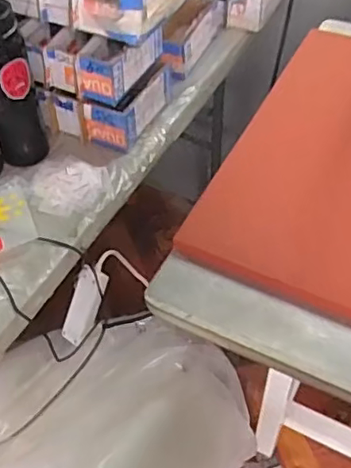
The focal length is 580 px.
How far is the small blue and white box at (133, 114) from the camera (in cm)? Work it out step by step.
Endpoints: (86, 131), (171, 90)
Real size ≈ 15.9 cm
Size in pixels = √((171 − 86)² + (131 − 90)²) = 94 px
Depth = focal length × real size / size in pixels = 580 × 15.9 / 94 = 98.1 cm
